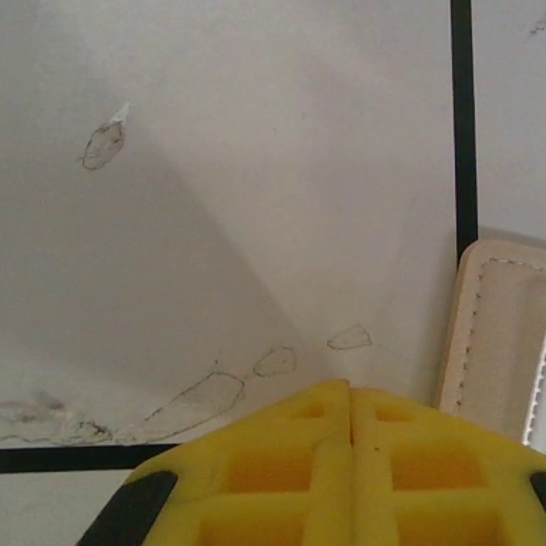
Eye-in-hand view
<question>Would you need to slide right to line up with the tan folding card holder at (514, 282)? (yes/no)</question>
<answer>Yes</answer>
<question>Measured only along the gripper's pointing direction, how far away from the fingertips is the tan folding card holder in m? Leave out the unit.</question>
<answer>0.013</answer>
